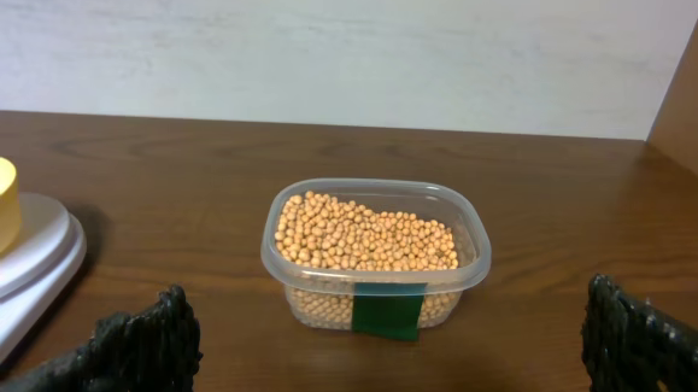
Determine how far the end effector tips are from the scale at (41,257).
About 303 millimetres
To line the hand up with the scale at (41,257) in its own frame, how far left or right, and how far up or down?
Left by 243 millimetres and down by 89 millimetres
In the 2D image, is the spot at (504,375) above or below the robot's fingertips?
Below
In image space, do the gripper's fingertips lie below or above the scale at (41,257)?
Below
